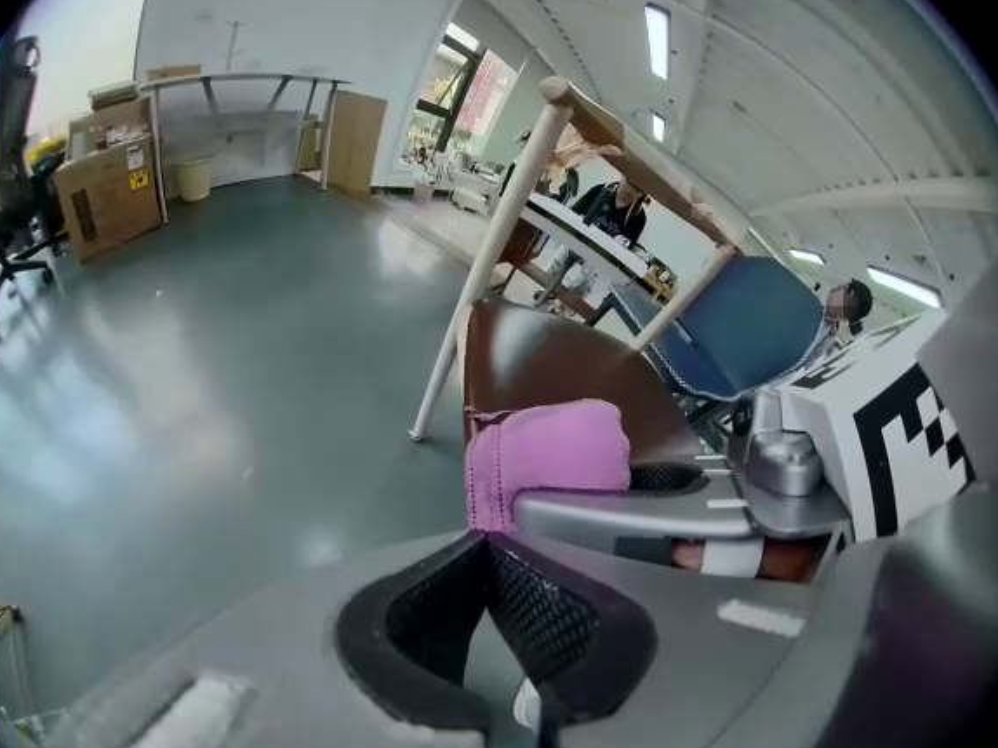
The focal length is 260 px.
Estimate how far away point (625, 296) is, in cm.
63.2
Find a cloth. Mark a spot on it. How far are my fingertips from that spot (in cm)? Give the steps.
Where the fingertips would meet: at (498, 529), depth ≈ 11.0 cm
Cloth: at (574, 446), depth ≈ 12.9 cm
Ahead = object depth - fingertip depth = 12.9 - 11.0 = 1.9 cm
Right of the fingertips ≈ 4.0 cm
Down from the fingertips ≈ -3.4 cm
Total distance = √(ahead² + right² + down²) = √(1.9² + 4.0² + (-3.4)²) = 5.6 cm
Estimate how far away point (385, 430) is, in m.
0.62
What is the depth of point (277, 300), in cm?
72.7
